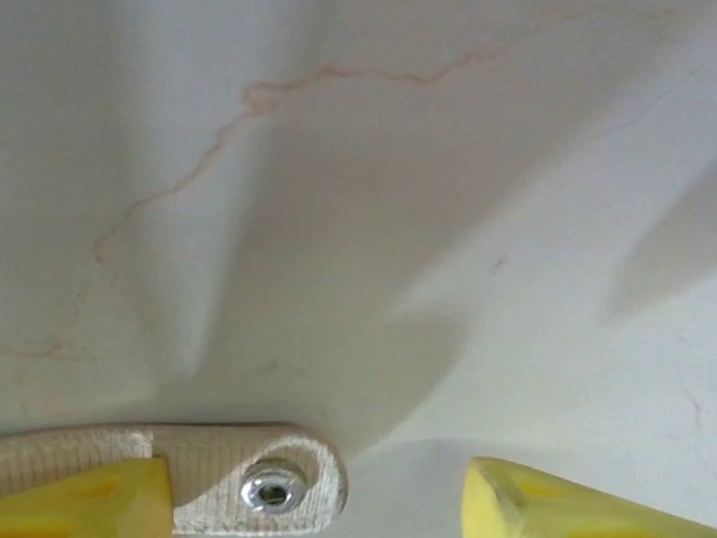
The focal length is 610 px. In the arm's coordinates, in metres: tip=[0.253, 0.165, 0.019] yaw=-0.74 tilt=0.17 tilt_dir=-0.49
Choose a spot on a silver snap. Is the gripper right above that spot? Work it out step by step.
Silver snap: pixel (274, 484)
Spot straight below the gripper: (316, 477)
Offset right in the picture ≈ -0.007 m
Offset up in the picture ≈ 0.000 m
Picture right, in the arm's axes = (cos(yaw), sin(yaw)) = (cos(-0.74), sin(-0.74)) = (0.738, -0.674)
Picture up, in the arm's axes = (-sin(yaw), cos(yaw)) = (0.674, 0.738)
Move = offset right × picture right + offset up × picture up = -0.007 × (0.738, -0.674) + 0.000 × (0.674, 0.738) = (-0.005, 0.005) m
New position = tip + move = (0.253, 0.165) + (-0.005, 0.005) = (0.248, 0.170) m
Length of the move = √((-0.005)² + 0.005²) = 0.007 m
Lined up (within 0.02 m)? 0.007 < 0.02, so yes
